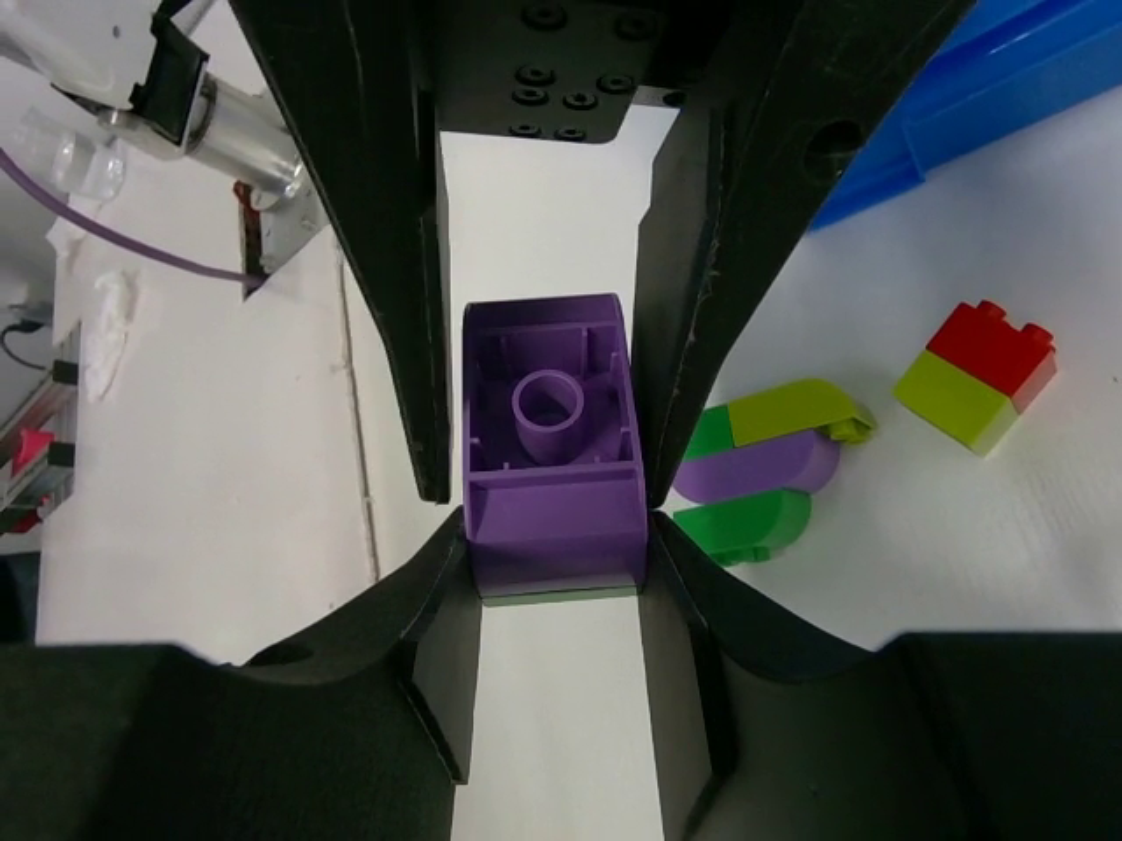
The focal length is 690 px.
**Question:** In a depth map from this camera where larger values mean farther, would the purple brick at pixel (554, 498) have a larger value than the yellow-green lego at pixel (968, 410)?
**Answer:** No

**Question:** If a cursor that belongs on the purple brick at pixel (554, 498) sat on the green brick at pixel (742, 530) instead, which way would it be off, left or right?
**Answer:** Right

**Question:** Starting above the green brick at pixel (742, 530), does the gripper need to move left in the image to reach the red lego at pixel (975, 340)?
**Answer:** No

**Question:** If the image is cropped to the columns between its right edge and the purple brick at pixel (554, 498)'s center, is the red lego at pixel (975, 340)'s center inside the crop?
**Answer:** Yes

